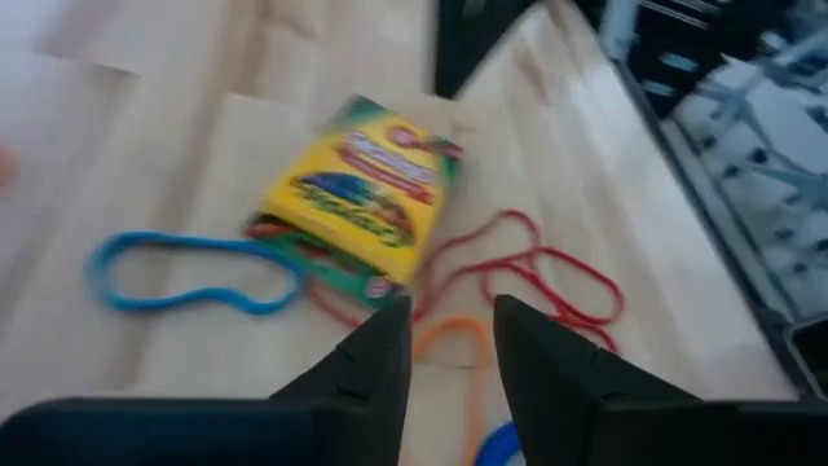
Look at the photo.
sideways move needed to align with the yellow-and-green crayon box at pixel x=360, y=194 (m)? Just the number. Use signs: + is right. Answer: -0.037
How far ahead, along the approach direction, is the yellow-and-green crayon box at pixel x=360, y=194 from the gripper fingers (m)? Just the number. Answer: 0.092
